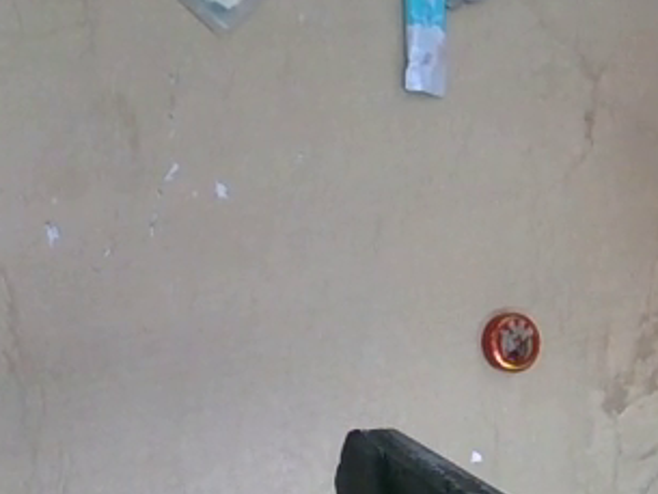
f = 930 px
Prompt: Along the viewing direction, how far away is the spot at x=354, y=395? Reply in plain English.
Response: Looks like 15.6 inches.

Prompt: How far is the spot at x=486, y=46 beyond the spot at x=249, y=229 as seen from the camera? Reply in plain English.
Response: 2.4 inches farther.

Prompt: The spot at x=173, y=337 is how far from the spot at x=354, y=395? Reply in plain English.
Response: It's about 3.3 inches.

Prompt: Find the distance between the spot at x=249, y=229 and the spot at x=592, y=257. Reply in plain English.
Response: Best guess: 6.8 inches.

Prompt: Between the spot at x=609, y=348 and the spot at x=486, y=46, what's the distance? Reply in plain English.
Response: Close to 5.9 inches.

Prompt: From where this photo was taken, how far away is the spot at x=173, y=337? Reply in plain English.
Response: Maybe 14.1 inches.

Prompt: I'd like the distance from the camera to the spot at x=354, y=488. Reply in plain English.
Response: The spot at x=354, y=488 sits about 5.9 inches away.

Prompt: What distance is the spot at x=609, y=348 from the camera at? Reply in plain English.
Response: Estimated at 18.2 inches.

